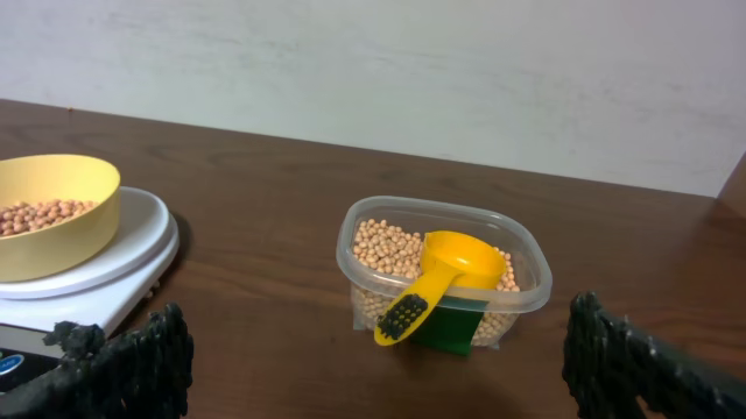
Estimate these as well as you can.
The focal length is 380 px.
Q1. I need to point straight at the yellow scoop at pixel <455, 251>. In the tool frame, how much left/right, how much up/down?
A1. Right: 6.7cm / down: 8.7cm.

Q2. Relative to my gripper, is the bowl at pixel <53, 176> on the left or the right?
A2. Left.

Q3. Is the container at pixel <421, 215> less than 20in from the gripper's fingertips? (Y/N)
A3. Y.

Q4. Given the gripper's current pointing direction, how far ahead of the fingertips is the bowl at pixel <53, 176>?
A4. Approximately 22.5cm.

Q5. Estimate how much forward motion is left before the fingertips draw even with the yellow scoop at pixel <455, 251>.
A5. Approximately 18.8cm.

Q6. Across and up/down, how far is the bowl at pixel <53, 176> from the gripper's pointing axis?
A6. Left: 26.9cm / down: 3.6cm.

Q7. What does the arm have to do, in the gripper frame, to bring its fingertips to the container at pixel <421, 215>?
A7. Right: 4.6cm / down: 7.9cm / forward: 24.0cm.

